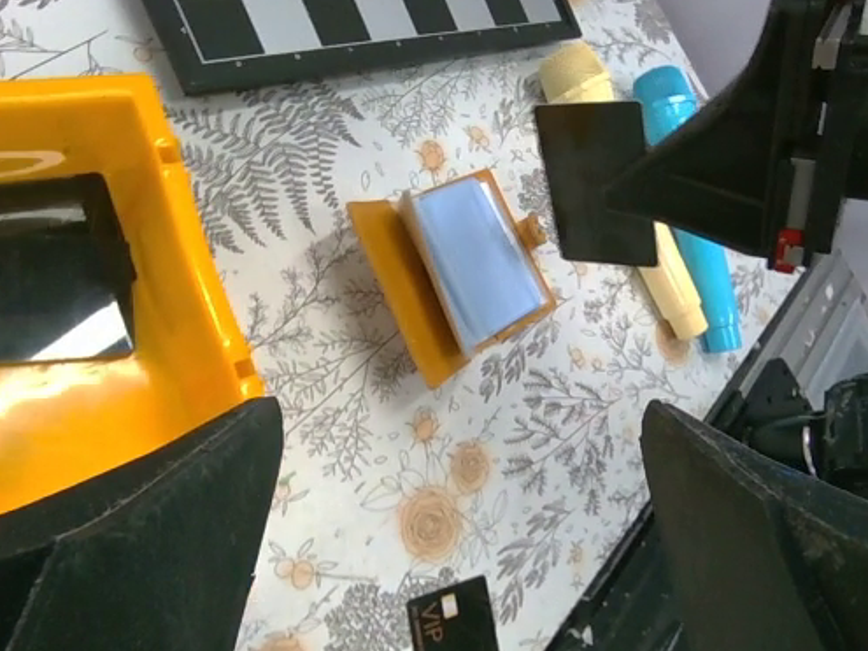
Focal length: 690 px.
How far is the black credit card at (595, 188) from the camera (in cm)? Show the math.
Actual size ~ 8.0 cm
Edge pixels: (587, 105), (604, 262)
Size in pixels = sqrt((604 - 587)**2 + (262 - 105)**2) = 158 px
Depth = focal length * actual size / size in pixels = 690 * 8.0 / 158 = 34.9 cm
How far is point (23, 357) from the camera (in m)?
0.283
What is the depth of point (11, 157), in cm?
27.2
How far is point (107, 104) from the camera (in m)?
0.260
